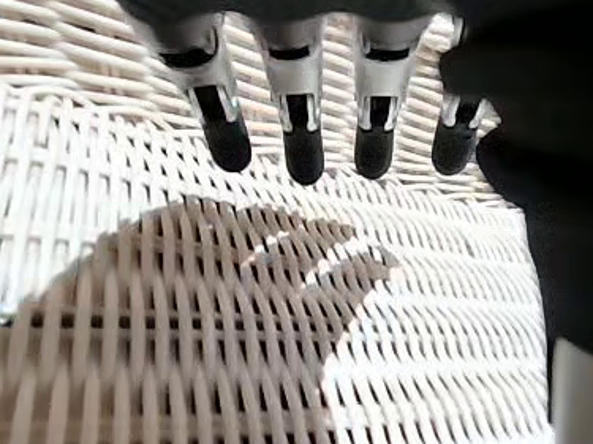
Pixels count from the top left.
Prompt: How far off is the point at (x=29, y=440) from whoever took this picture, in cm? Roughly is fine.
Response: Maybe 10 cm.

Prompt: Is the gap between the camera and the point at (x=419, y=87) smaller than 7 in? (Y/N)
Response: N.

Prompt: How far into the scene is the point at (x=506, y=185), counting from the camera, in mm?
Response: Its depth is about 63 mm.

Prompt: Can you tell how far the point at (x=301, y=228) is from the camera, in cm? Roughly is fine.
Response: Roughly 20 cm from the viewpoint.

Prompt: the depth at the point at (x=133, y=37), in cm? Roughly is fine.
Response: Looks like 18 cm.

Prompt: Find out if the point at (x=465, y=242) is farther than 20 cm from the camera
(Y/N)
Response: Y.

